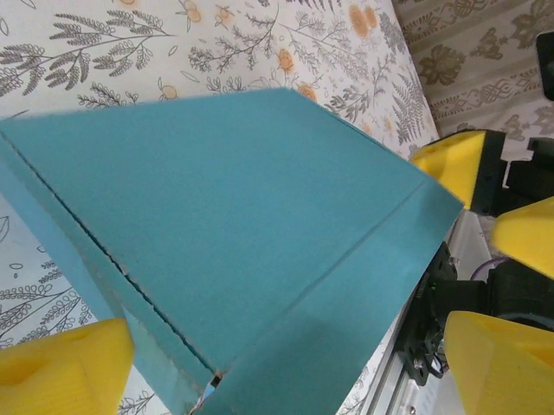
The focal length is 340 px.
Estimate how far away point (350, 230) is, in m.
0.140
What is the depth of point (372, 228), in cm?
14.6
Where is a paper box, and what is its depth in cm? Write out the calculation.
Position in the image: (258, 239)
Edge pixels: (20, 118), (377, 342)
Size in pixels = sqrt((377 - 20)^2 + (342 - 118)^2) = 421 px
Actual size ≈ 15.8 cm
Depth = focal length * actual size / size in pixels = 340 * 15.8 / 421 = 12.8 cm
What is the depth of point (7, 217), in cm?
14.6
